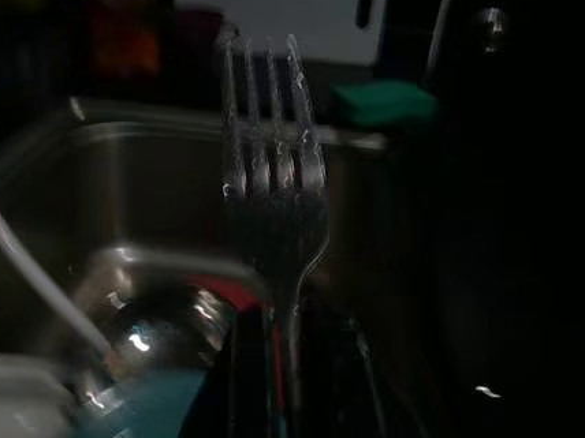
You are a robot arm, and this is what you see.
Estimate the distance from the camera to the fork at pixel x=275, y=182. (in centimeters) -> ~12.3 centimeters
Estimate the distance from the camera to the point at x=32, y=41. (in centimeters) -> ~56.6 centimeters
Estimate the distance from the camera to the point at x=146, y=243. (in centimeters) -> ~65.8 centimeters
